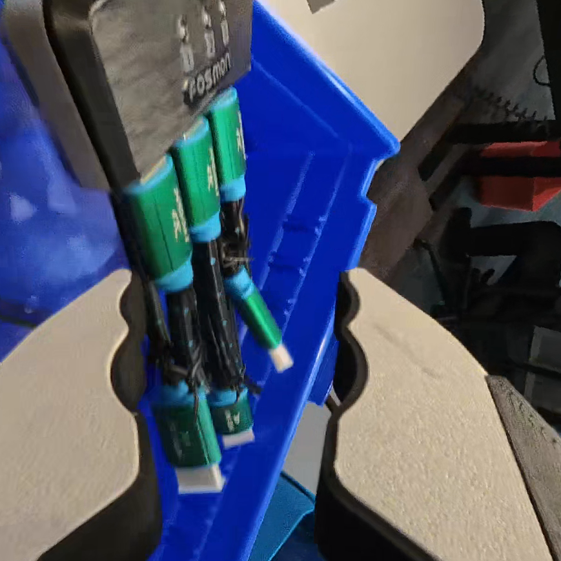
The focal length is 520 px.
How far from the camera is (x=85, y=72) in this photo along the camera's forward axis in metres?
0.09

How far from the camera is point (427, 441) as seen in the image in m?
0.08

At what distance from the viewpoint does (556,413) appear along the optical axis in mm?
1564

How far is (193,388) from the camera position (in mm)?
164

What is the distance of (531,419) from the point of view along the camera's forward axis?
8.5 cm

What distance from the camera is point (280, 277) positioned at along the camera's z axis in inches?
11.12

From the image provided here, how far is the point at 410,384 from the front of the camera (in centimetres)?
9.1

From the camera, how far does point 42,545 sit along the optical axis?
0.06m
